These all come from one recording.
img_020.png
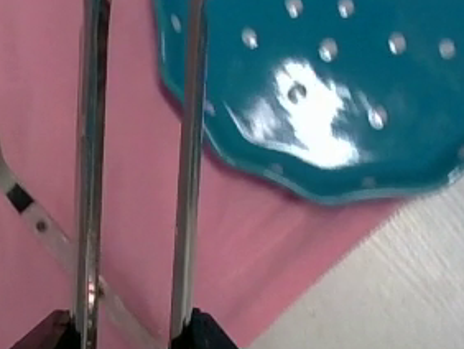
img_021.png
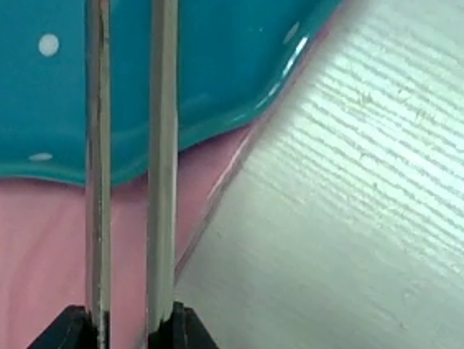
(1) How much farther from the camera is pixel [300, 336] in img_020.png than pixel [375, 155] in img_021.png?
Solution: 4.7 inches
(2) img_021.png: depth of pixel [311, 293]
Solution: 8.3 inches
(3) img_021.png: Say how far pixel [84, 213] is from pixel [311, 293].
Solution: 3.2 inches
